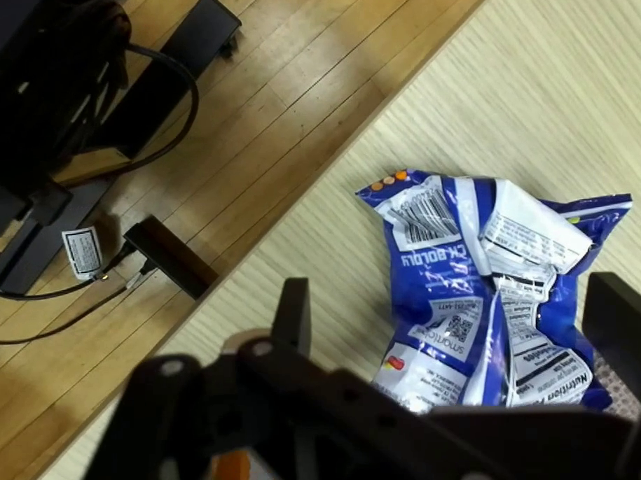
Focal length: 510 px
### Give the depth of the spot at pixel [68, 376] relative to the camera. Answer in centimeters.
About 103.3 cm

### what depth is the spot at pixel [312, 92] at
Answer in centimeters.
About 94.6 cm

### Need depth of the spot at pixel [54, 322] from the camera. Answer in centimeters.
About 100.9 cm

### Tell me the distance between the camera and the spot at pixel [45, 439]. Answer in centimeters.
About 105.7 cm

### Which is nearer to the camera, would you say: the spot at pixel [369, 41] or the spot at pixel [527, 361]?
The spot at pixel [527, 361]

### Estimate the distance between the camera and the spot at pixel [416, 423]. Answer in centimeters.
About 8.0 cm

